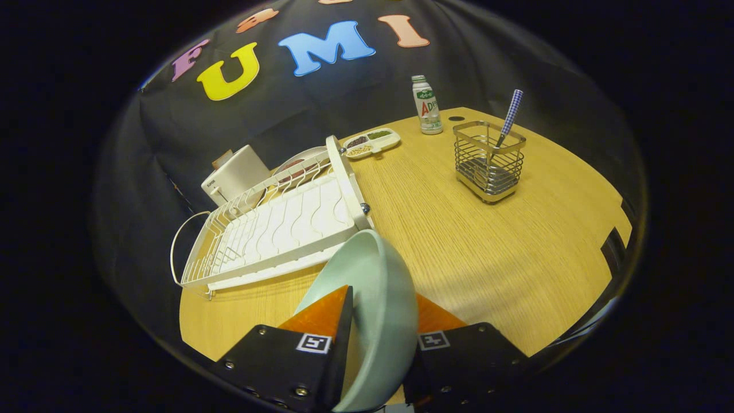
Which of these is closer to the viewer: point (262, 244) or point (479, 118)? Point (262, 244)
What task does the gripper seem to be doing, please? It seems to be moving a pale green bowl or dish to or from the white dish rack.
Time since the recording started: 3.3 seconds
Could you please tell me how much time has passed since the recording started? 3.3 seconds have passed since the recording started.
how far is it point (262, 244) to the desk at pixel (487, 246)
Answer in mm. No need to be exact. About 371 millimetres
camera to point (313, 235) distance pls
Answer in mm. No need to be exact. About 290 millimetres
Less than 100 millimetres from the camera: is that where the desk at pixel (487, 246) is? No
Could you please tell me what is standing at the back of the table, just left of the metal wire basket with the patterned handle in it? A white and green bottle
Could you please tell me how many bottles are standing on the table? There is one bottle on the table.
